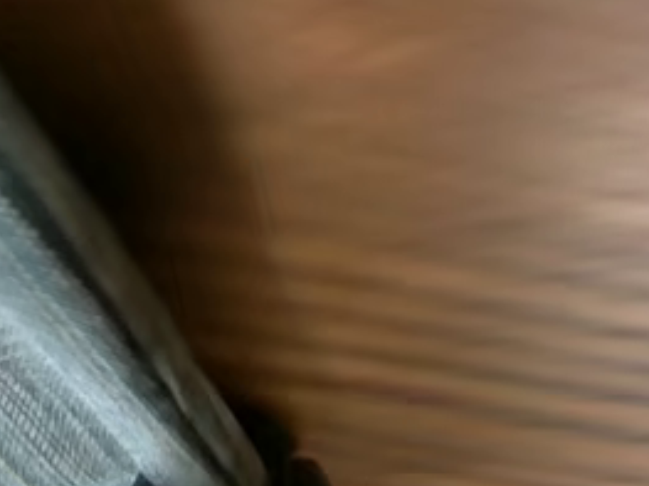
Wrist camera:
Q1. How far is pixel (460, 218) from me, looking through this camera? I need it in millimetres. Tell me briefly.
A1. 72 mm, roughly.

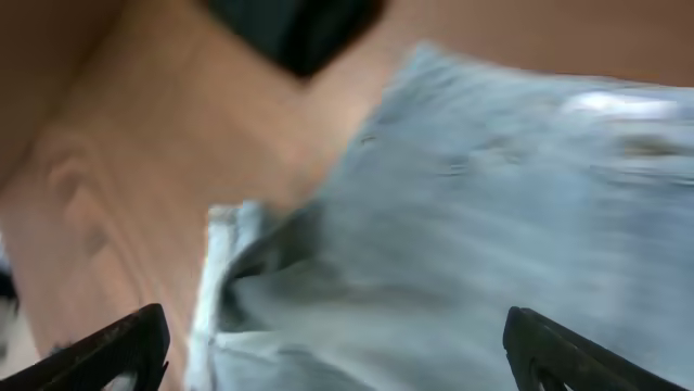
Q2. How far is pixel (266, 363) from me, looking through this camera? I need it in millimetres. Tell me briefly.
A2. 315 mm, roughly.

